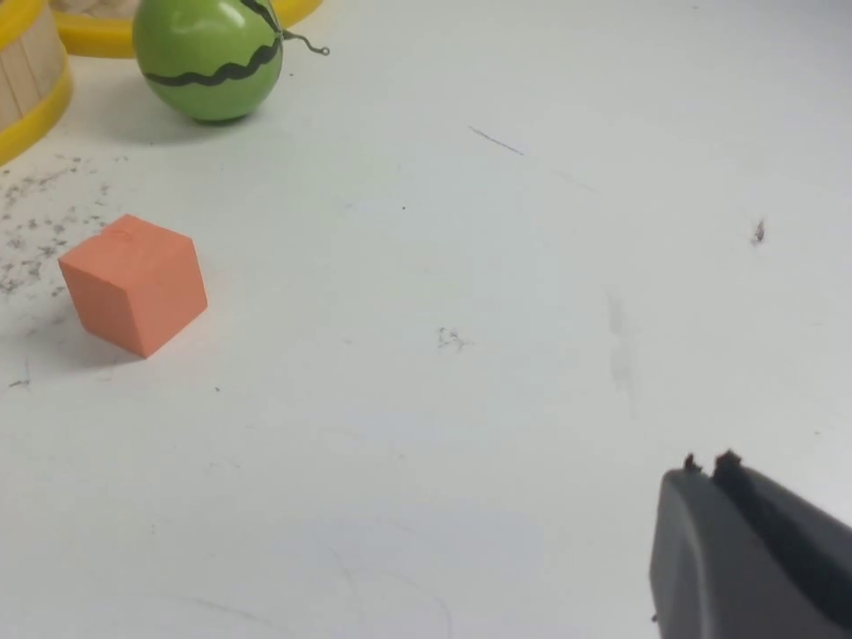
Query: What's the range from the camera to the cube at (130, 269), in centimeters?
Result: 29
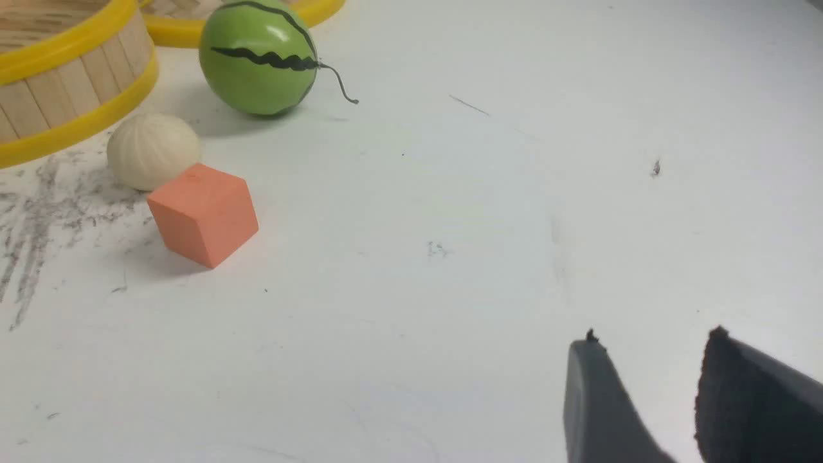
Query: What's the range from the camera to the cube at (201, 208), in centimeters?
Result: 28
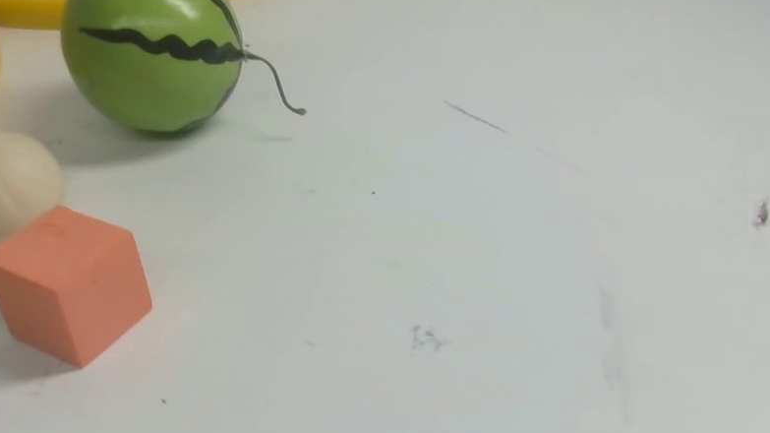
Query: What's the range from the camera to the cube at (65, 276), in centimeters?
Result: 28
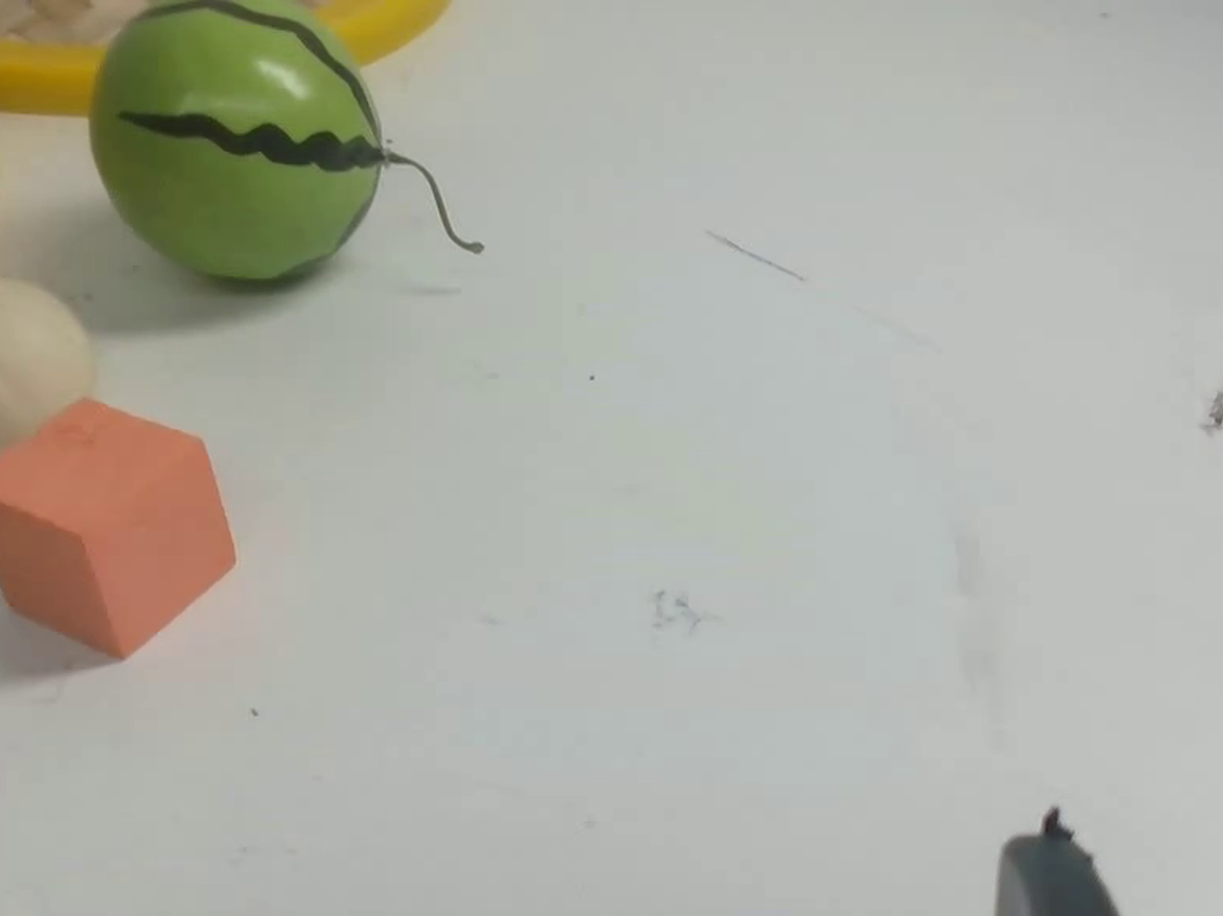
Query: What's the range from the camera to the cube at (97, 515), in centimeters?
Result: 28
